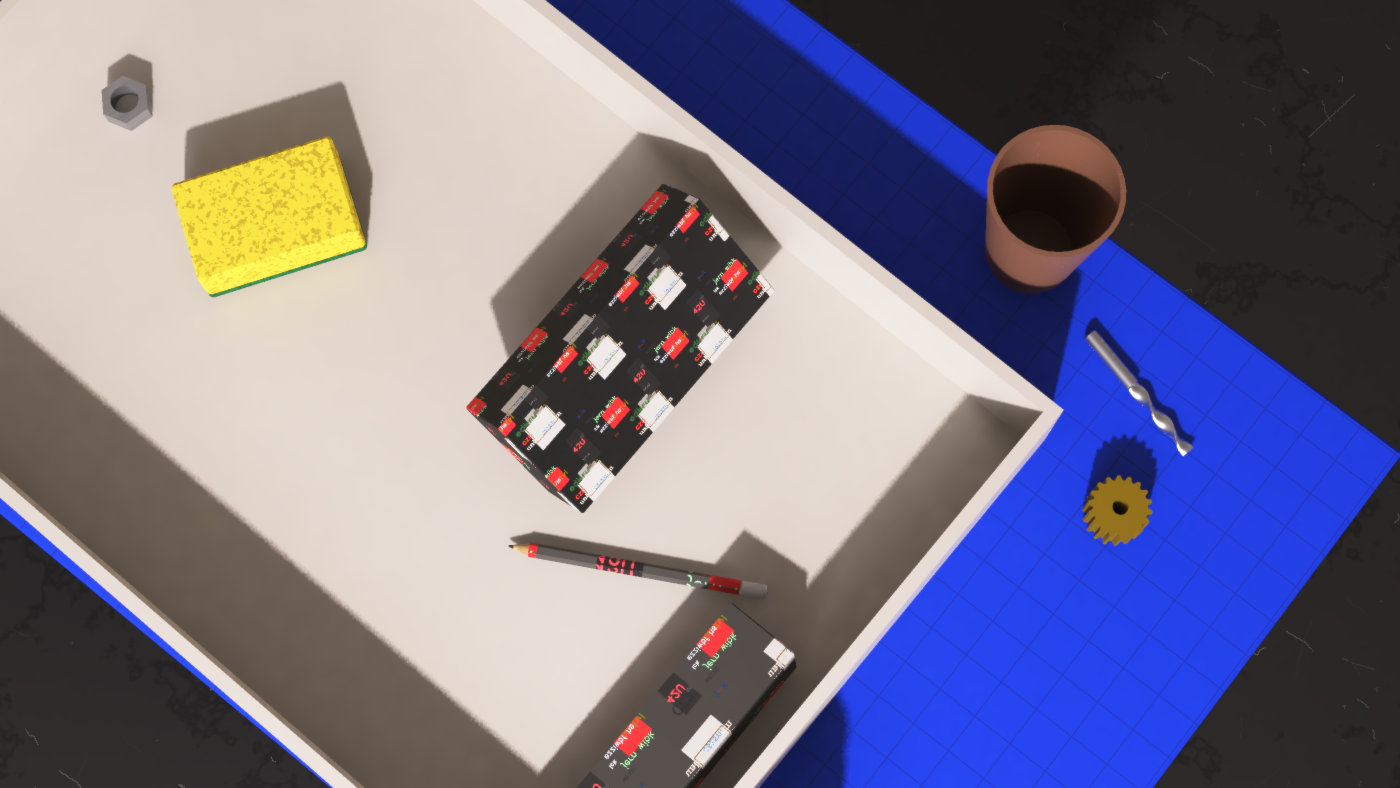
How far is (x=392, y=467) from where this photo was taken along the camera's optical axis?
1365mm

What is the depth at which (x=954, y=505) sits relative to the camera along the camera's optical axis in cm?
135.8

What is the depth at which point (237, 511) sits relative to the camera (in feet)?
4.460

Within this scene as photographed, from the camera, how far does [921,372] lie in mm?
1376

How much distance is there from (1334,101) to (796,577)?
1.208 meters

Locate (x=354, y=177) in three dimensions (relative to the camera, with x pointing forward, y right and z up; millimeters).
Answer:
(1404, -200, 126)

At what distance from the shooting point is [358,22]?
1.427m

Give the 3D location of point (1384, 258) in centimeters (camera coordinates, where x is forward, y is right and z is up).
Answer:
(231.1, 65.3, 12.9)

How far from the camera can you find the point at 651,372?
4.364 ft

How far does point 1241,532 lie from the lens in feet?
4.453

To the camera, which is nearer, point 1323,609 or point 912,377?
point 912,377

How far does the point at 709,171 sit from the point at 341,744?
380mm

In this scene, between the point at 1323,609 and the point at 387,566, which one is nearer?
the point at 387,566

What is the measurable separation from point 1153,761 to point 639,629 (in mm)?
291

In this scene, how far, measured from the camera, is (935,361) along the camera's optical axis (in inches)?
53.76

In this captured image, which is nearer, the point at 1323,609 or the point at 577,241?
the point at 577,241

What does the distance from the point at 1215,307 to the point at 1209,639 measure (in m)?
1.003
